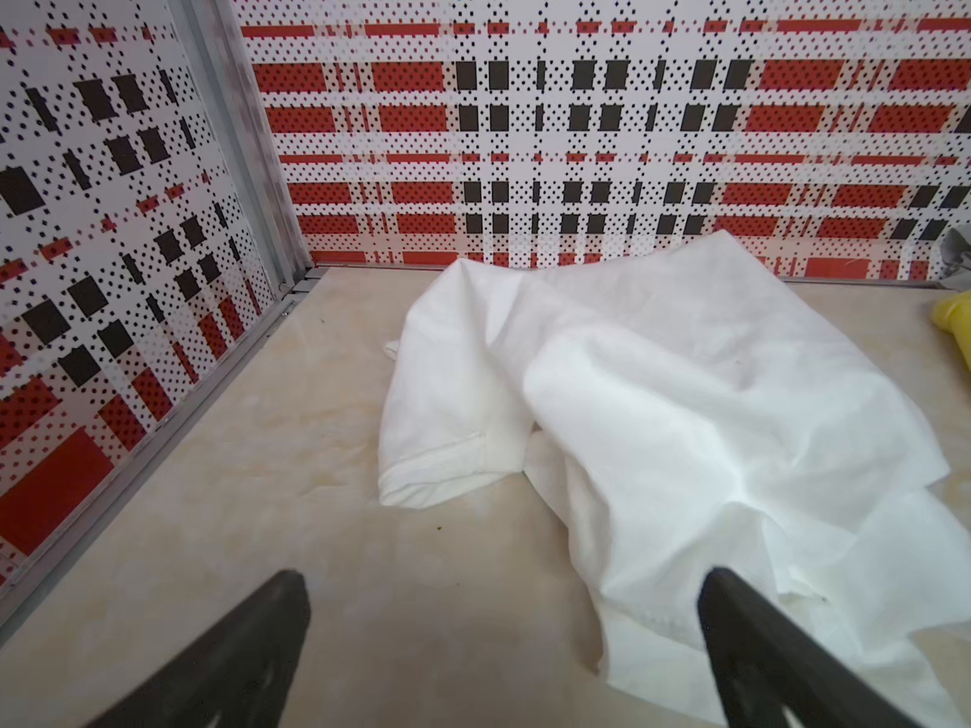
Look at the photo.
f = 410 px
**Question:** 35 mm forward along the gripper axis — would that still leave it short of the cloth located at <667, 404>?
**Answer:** Yes

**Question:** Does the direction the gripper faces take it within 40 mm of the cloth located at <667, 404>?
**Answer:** No

